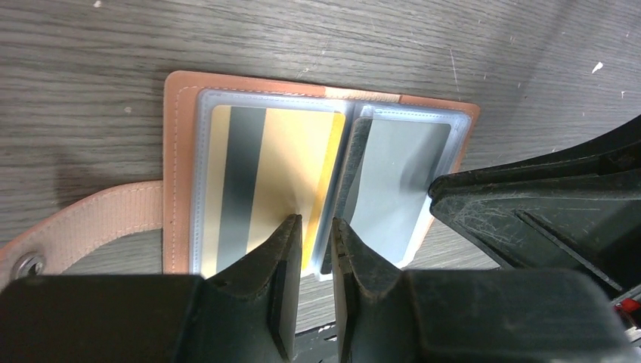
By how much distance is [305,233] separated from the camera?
16.2 centimetres

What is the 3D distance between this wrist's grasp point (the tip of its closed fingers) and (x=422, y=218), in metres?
0.08

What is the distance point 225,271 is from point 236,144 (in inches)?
2.08

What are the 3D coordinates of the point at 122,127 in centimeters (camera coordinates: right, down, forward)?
(-6.5, -1.8, 10.6)

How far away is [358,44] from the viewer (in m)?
0.13

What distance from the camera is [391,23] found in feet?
0.44

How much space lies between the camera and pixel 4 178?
9.8 centimetres

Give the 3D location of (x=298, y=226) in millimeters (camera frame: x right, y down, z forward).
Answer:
(-9, 17, 132)

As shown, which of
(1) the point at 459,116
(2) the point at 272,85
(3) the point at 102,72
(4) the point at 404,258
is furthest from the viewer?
(4) the point at 404,258

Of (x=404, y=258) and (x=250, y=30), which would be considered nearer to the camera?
(x=250, y=30)

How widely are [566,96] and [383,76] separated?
0.16 metres

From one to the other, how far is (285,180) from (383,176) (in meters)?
0.05

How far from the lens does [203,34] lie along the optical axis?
0.10m

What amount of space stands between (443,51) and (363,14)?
0.163ft

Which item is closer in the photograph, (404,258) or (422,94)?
(422,94)

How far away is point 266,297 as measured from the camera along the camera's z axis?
0.201ft

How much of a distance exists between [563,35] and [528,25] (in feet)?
0.12

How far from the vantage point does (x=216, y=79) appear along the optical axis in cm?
10.9

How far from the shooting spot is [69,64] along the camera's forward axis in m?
0.09

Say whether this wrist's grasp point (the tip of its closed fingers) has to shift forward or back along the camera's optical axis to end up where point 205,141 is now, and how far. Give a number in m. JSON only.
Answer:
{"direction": "back", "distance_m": 0.034}

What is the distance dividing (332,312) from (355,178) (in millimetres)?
111

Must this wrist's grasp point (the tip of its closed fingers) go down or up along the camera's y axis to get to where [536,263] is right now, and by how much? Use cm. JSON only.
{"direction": "down", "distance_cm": 1.9}

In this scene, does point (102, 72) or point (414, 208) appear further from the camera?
point (414, 208)

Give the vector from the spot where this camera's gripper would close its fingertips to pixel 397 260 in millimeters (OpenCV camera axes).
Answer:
(53, 32, 64)

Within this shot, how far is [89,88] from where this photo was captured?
3.82 inches

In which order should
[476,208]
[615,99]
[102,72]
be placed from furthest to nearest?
[615,99] → [476,208] → [102,72]

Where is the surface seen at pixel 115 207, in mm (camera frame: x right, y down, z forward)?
(-72, 8, 114)
